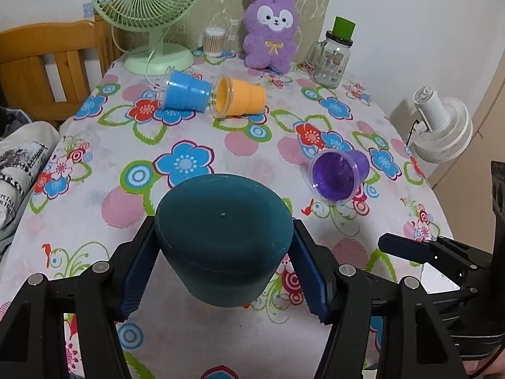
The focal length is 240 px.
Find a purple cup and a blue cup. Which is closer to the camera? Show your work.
Purple cup: pixel (336, 174), depth ≈ 33.5 cm
Blue cup: pixel (181, 92), depth ≈ 37.5 cm
Comparison: 33.5 < 37.5
Closer: purple cup
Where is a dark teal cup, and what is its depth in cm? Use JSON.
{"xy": [222, 228], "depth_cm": 9.3}
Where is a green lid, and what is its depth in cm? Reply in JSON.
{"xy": [343, 27], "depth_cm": 44.9}
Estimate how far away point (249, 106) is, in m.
0.392
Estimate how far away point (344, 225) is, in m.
0.285
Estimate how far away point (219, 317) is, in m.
0.197
